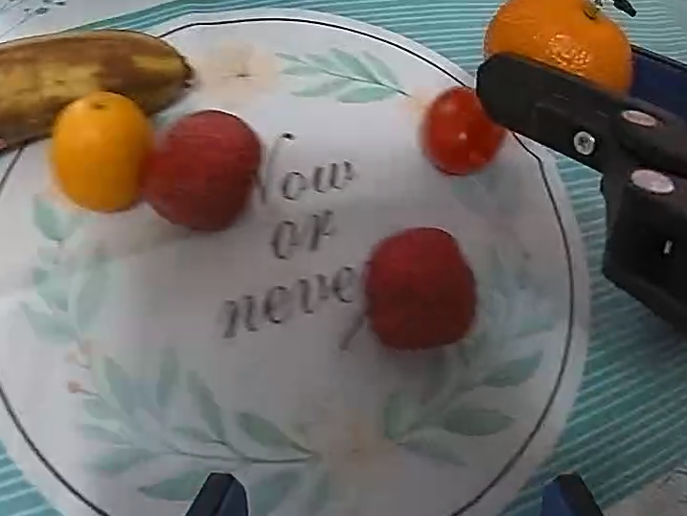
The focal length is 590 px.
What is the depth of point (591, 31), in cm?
12.4
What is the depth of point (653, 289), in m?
0.079
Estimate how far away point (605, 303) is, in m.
0.192
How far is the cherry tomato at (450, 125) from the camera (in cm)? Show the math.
Actual size ~ 2.7 cm
Opposite edges: (431, 102), (484, 167)
Size in pixels = sqrt((484 - 431)**2 + (167 - 102)**2) = 84 px
Depth = focal length * actual size / size in pixels = 590 * 2.7 / 84 = 19.0 cm
